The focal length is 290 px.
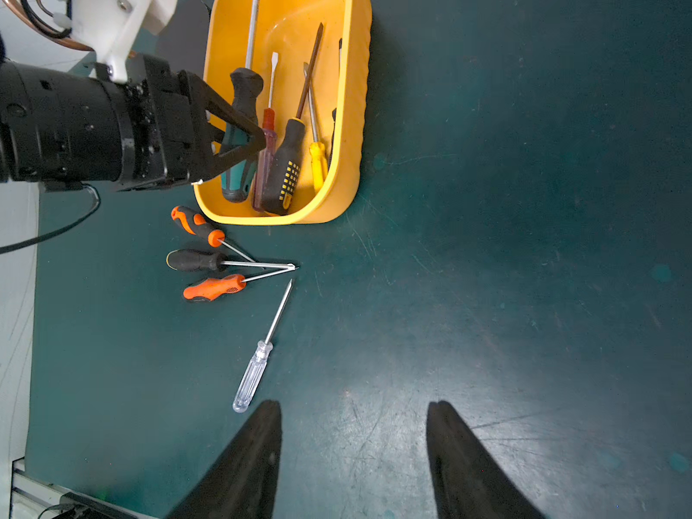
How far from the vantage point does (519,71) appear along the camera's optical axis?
0.234 metres

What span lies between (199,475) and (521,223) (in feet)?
1.358

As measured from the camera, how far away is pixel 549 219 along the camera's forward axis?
0.217 metres

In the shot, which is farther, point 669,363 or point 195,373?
point 195,373

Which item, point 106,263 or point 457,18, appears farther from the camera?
point 106,263

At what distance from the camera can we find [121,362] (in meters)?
0.419

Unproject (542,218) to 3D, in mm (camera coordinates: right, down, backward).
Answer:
(146, -29, -219)

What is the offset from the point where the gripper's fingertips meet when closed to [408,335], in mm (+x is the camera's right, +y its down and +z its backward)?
(55, 11, -156)

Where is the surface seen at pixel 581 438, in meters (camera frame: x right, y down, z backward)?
(0.157, 0.111, -0.198)

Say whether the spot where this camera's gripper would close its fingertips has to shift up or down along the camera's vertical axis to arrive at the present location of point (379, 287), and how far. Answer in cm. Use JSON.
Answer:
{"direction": "up", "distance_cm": 2.5}

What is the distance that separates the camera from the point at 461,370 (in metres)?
0.232

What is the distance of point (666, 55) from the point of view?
0.648 ft

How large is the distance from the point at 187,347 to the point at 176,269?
9.3 cm

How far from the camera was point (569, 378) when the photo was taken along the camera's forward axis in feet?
0.668

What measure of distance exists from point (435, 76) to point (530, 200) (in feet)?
0.436

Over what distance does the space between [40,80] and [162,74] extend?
5.9cm

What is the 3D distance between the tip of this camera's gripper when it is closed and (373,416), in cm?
18.1

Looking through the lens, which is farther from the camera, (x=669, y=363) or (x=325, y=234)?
(x=325, y=234)

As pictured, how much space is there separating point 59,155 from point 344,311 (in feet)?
0.725

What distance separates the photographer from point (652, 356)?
0.187 meters

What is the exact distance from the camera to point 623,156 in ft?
0.663

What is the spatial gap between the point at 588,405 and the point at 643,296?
0.076 m

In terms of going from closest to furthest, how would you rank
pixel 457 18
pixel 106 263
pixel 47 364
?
pixel 457 18 → pixel 106 263 → pixel 47 364

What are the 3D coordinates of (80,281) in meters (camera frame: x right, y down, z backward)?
(-0.459, 0.035, -0.493)

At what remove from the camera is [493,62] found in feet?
0.798

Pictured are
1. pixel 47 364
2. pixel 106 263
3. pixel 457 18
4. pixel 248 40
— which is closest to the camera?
pixel 457 18

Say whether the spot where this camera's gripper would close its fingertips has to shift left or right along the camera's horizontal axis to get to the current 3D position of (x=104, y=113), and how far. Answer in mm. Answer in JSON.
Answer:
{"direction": "left", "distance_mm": 138}
